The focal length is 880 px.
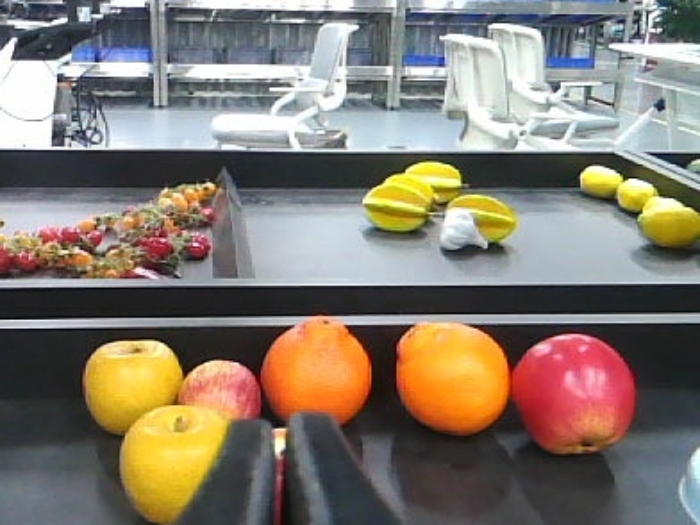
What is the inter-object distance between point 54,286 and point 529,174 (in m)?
0.979

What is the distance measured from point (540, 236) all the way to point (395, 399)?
579 mm

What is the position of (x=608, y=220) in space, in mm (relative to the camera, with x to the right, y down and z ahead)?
(398, -66, 1422)

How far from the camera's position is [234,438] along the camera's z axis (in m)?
0.118

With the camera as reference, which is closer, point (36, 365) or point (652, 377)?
point (36, 365)

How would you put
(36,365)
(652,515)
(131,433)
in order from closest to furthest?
(131,433)
(652,515)
(36,365)

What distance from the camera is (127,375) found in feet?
2.247

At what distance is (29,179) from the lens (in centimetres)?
144.5

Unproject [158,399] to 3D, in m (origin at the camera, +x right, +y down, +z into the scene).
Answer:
(-0.152, 0.108, 0.691)

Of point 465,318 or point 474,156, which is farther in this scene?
point 474,156

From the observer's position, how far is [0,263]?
1.042 meters

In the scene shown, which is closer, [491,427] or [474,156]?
[491,427]

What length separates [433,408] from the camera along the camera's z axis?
0.714 m

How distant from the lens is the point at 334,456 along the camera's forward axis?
0.359 feet

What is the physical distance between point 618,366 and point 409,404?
162mm

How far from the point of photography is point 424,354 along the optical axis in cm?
72.0

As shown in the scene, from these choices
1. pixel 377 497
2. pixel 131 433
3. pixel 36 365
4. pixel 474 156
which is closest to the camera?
pixel 377 497

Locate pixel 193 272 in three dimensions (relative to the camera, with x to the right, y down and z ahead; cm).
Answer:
(-19.7, 1.2, 109.9)

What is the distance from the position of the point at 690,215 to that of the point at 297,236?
1.765 ft

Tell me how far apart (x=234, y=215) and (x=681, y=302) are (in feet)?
1.844

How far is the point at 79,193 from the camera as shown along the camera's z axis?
1.430m

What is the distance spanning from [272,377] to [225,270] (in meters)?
0.343

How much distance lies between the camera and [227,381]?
27.05 inches
